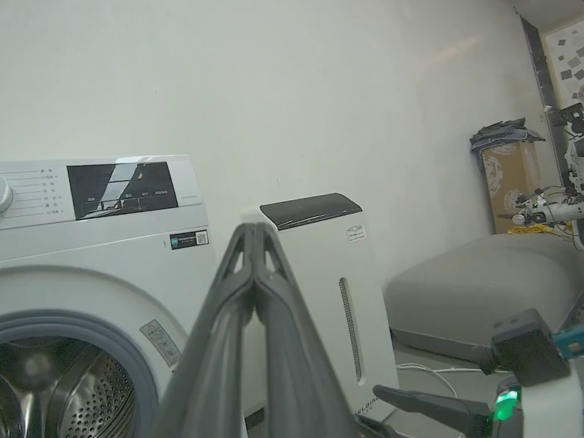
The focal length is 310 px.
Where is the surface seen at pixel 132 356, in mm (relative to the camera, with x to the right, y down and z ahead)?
(-239, 206, 443)

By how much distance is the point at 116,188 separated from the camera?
454 millimetres

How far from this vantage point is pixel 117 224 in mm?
442

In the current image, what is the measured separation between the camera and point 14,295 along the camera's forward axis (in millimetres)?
360

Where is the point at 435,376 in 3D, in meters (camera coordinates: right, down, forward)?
(0.519, 0.573, 1.179)

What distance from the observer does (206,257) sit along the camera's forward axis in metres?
0.520

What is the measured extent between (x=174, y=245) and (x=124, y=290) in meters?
0.098

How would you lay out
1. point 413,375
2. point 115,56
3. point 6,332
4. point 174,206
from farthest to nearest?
point 413,375, point 115,56, point 174,206, point 6,332

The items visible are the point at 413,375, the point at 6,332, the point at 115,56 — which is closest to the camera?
the point at 6,332

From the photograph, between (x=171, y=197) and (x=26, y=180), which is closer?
(x=26, y=180)

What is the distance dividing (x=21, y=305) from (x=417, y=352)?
4.519 ft

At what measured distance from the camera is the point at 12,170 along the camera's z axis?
373 millimetres

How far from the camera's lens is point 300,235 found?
87.3cm

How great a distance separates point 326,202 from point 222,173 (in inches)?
14.54

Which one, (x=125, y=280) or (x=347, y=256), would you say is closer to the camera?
(x=125, y=280)

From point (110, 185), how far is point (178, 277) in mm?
179

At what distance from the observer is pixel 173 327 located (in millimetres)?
483

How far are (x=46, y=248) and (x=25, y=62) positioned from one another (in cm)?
69.7

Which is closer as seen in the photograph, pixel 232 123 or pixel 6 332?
pixel 6 332

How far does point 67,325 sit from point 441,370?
1240 millimetres

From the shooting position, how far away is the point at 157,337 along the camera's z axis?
47.0 cm

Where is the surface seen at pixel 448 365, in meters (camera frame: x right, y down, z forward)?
(0.582, 0.552, 1.217)

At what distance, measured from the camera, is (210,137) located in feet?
3.414
